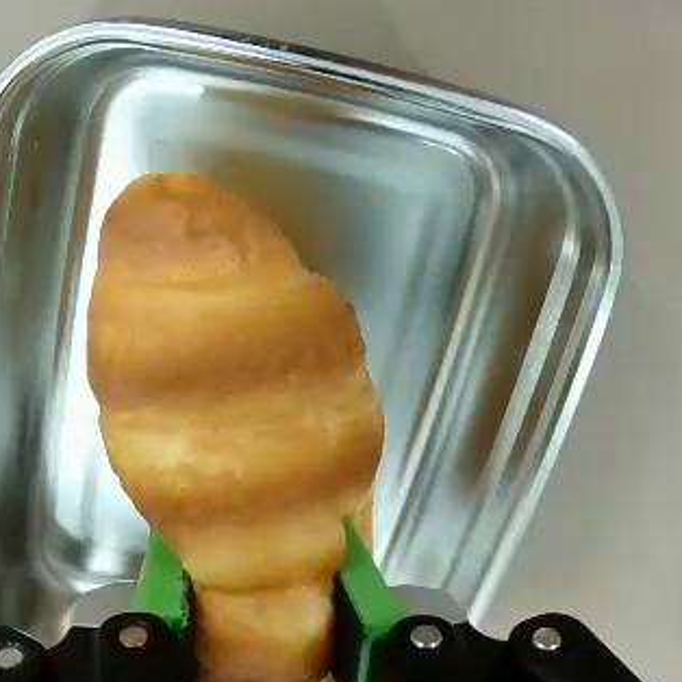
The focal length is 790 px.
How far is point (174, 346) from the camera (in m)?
0.111
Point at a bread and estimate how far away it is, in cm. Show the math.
Location: (240, 422)
Endpoints: (126, 488), (376, 408)
Size in pixels = sqrt((376 - 126)^2 + (488 - 408)^2) = 262 px
Physical size ≈ 4.1 cm
Distance = focal length * physical size / size in pixels = 790 * 4.1 / 262 = 12.4 cm
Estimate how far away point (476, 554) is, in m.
0.173
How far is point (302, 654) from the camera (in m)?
0.116
